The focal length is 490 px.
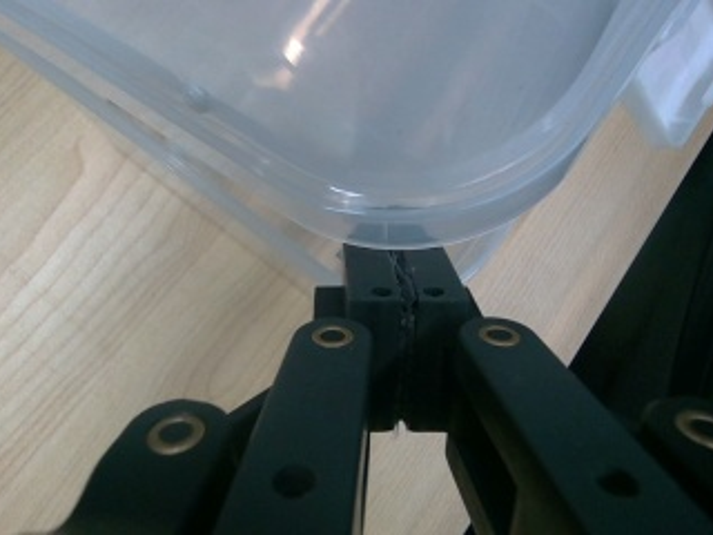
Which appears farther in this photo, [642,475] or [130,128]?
[130,128]

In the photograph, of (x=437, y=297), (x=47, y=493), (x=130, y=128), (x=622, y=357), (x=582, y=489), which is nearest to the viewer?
(x=582, y=489)

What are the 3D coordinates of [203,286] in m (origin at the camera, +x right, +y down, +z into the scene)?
(-0.072, 0.009, 0.226)

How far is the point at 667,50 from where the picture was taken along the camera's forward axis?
0.615 ft

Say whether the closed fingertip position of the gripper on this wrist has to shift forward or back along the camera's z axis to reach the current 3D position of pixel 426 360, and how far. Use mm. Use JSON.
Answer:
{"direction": "back", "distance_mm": 25}

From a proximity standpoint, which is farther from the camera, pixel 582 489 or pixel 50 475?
pixel 50 475

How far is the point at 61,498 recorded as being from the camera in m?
0.205

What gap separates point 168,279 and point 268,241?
5.0 cm

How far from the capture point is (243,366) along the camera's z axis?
222 millimetres

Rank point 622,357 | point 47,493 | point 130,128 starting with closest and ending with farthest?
point 47,493 → point 130,128 → point 622,357

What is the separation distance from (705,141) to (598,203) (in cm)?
7.5

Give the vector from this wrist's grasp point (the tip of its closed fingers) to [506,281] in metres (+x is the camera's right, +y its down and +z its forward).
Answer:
(0.066, 0.000, 0.125)

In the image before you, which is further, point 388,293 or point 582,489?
point 388,293

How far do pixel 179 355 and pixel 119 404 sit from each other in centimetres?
3.3

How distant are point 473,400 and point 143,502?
0.046 m

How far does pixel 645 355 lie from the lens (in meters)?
0.255

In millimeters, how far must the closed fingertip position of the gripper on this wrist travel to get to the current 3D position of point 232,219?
140

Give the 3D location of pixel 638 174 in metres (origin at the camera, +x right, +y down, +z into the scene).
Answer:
(0.148, -0.049, 0.255)

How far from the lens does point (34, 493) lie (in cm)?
20.5

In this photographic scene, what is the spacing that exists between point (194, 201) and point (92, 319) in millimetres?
72

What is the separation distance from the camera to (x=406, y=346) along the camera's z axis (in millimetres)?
89

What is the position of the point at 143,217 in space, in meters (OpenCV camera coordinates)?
(-0.102, -0.024, 0.229)

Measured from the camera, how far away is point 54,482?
206 millimetres

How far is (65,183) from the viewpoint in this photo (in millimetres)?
229

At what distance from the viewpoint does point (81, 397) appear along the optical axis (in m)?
0.213

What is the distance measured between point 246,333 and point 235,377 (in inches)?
0.82

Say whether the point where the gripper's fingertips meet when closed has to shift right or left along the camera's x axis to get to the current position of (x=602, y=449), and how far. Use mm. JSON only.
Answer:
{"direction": "right", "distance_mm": 20}
